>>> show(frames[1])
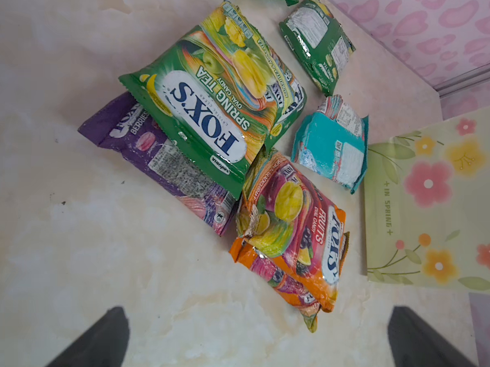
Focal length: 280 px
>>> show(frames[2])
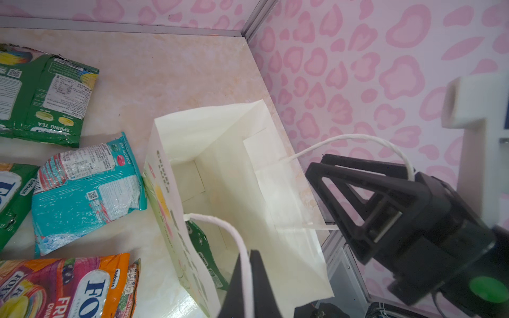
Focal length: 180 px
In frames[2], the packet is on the left.
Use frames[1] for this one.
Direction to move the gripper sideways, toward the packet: right.
